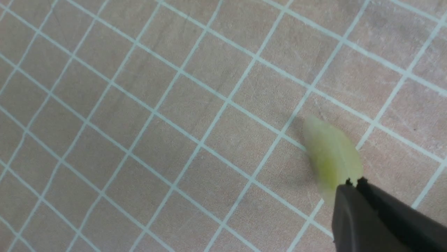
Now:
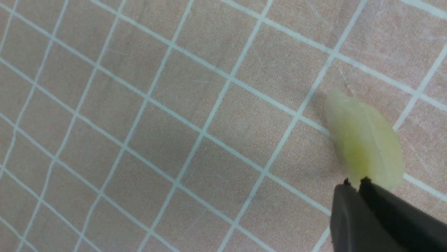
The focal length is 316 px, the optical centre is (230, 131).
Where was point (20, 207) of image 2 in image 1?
[19, 205]
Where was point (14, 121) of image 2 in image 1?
[25, 125]
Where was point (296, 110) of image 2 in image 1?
[280, 129]
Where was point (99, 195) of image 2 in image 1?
[100, 195]
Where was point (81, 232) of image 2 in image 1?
[78, 229]
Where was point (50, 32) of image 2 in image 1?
[71, 51]
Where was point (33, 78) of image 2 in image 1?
[49, 88]
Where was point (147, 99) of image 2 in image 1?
[154, 113]
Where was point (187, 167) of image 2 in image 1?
[184, 173]
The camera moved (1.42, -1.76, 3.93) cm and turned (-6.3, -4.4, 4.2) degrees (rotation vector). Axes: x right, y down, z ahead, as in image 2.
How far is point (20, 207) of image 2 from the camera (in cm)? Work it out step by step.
Match in image 1: (19, 205)
Lens distortion: small
Corrected for the turn = (19, 205) rotated by (6.3, 4.4, -4.2) degrees = (61, 180)
Disparity in x = 61 - 20 = 41 px
Pixels from centre = 61 - 230 = -169 px
Depth = (focal length × move right - pixels from centre × move ahead) / disparity = (316 × 1.42 - (-169) × 3.93) / 41 = (448.72 - (-664.17)) / 41 = 1112.89 / 41 = 27.1 cm
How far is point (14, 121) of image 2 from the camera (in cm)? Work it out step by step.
Match in image 1: (25, 125)
Lens distortion: small
Corrected for the turn = (25, 125) rotated by (6.3, 4.4, -4.2) degrees = (56, 105)
Disparity in x = 56 - 14 = 42 px
Pixels from centre = 56 - 230 = -174 px
Depth = (focal length × move right - pixels from centre × move ahead) / disparity = (316 × 1.42 - (-174) × 3.93) / 42 = (448.72 - (-683.82)) / 42 = 1132.54 / 42 = 27.0 cm
